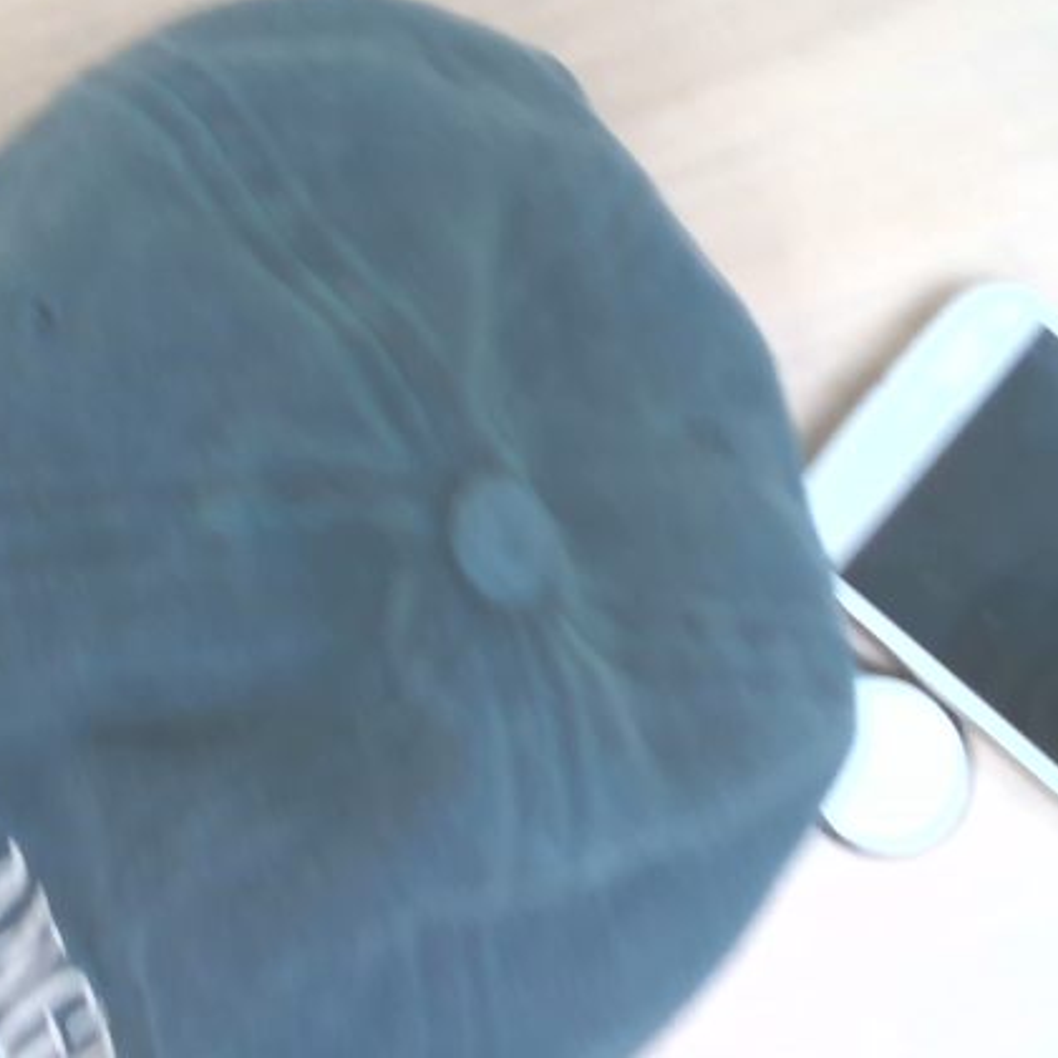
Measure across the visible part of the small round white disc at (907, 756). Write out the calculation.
Actual size ≈ 3.3 cm
Edges: (878, 858), (926, 694)
Size in the image = √((926 - 878)² + (858 - 694)²) = 171 px
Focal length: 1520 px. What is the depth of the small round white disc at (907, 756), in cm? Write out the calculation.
Distance from the camera = focal length × actual size / size in the image = 1520 × 3.3 / 171 = 29.3 cm
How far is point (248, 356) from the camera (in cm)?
25.8
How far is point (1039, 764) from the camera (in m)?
0.293
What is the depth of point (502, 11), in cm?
31.4
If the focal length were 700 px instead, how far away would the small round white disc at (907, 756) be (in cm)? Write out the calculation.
Distance from the camera = focal length × actual size / size in the image = 700 × 3.3 / 171 = 13.5 cm
